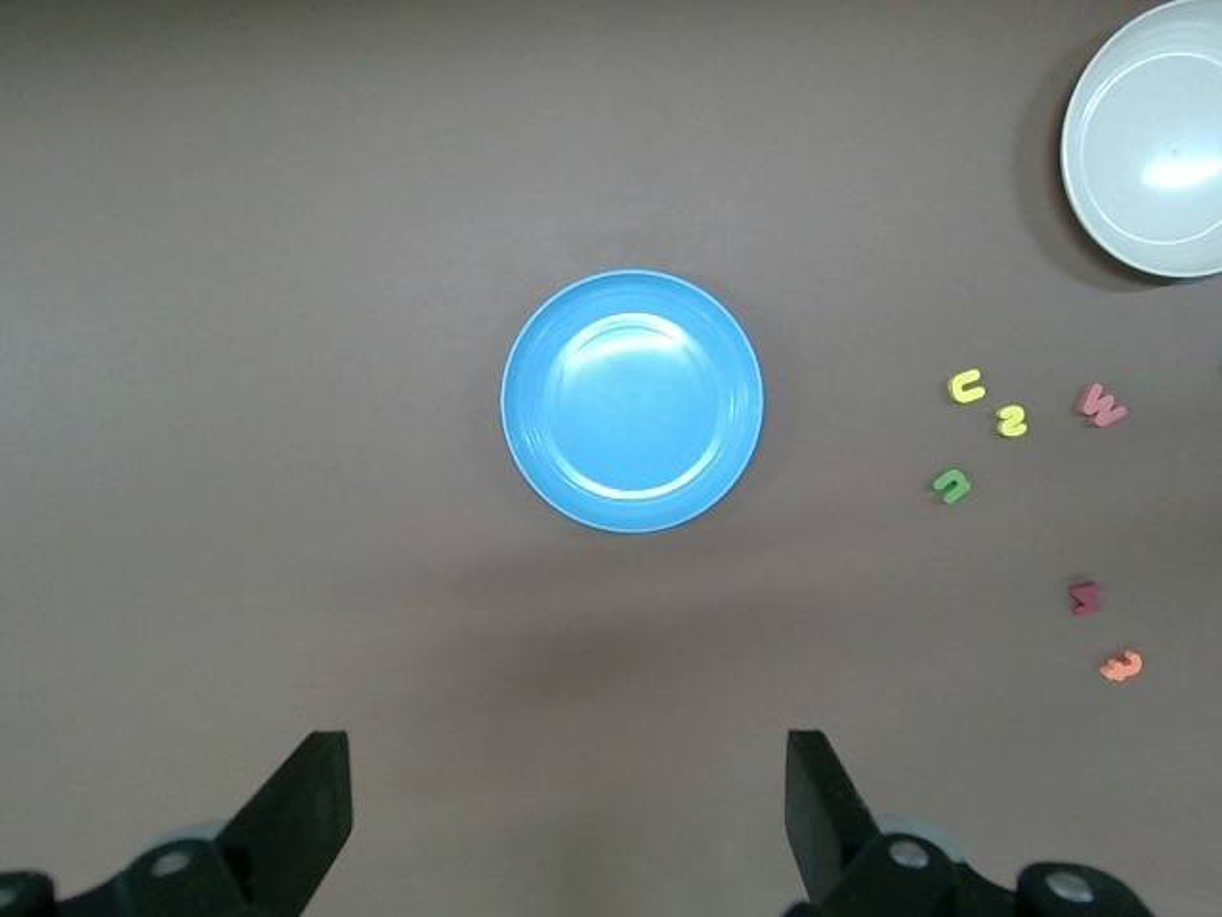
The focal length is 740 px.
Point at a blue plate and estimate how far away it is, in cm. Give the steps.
Position in the image: (631, 402)
Edge pixels: (501, 402), (764, 402)
Apparent size = 764 − 501 = 263 px
Physical size ≈ 19.9 cm
Depth = focal length × physical size / apparent size = 740 × 19.9 / 263 = 56.0 cm
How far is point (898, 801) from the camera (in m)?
0.625
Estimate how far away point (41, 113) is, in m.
0.552
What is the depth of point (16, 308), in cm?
56.8
